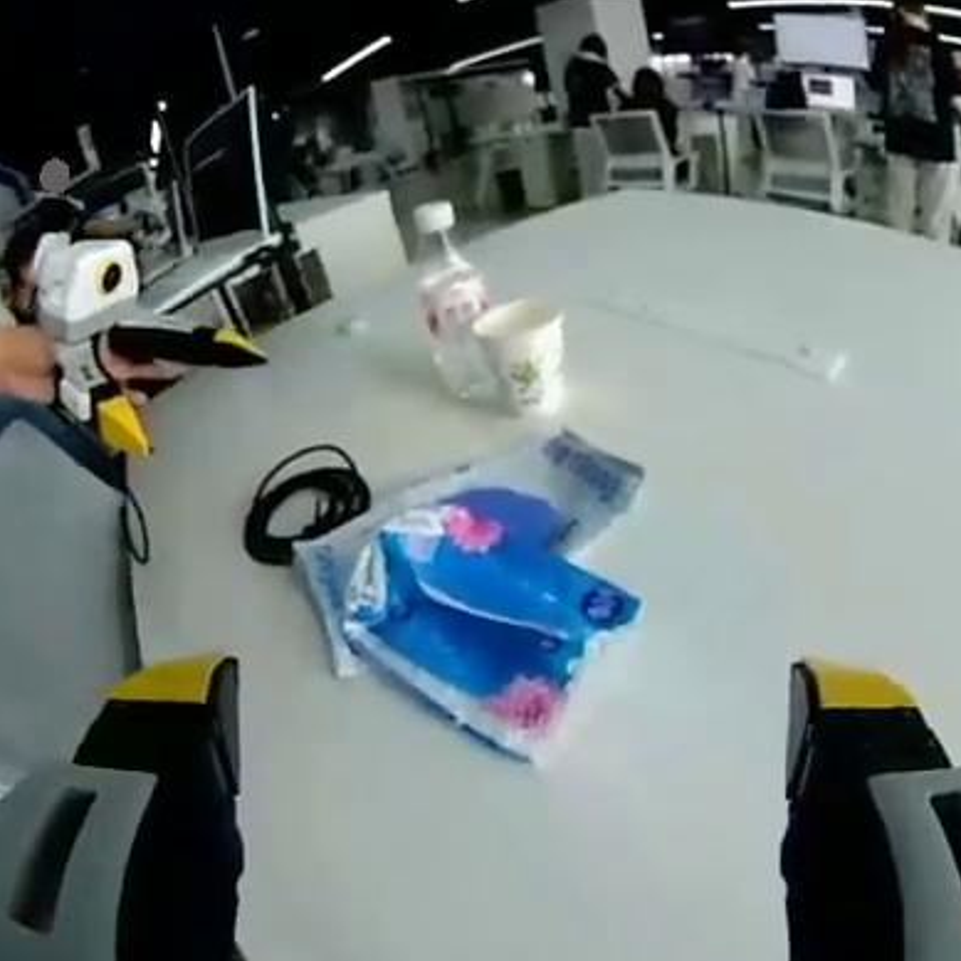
A gripper closing on the paper cup needs an opening of about 0.061 m.
Judging from the image, the paper cup is about 0.096 m long.
